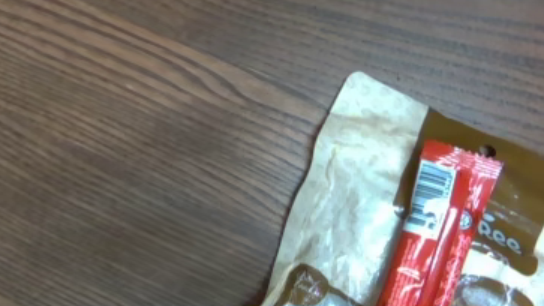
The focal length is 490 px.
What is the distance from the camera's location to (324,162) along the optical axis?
0.251m

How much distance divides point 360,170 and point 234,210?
2.64 inches

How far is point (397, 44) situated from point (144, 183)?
151 millimetres

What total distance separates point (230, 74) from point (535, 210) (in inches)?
6.46

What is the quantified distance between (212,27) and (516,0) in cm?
15.8

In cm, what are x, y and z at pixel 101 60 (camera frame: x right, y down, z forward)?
(-9.2, -5.0, 25.9)

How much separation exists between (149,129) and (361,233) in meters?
0.121

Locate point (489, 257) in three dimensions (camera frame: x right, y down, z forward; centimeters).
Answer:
(9.7, 4.7, 22.6)

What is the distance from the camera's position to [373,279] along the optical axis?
0.228 meters

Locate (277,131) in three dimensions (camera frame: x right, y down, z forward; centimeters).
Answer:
(0.2, -1.1, 25.9)

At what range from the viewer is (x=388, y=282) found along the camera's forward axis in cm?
21.9

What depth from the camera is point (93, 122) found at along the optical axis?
25.6cm

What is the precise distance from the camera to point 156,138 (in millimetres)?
256

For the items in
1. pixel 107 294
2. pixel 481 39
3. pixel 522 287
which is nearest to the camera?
pixel 522 287

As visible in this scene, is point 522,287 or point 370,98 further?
point 370,98

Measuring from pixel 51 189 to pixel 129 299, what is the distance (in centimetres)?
7.3

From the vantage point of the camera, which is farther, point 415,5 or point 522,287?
point 415,5

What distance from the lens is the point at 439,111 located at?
0.864ft

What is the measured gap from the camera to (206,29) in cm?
26.2

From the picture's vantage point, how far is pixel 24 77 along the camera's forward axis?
25.6 centimetres

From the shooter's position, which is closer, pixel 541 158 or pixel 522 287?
pixel 522 287

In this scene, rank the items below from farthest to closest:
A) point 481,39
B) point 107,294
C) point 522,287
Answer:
point 481,39 > point 107,294 > point 522,287

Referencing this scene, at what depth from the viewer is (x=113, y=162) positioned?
0.833 feet
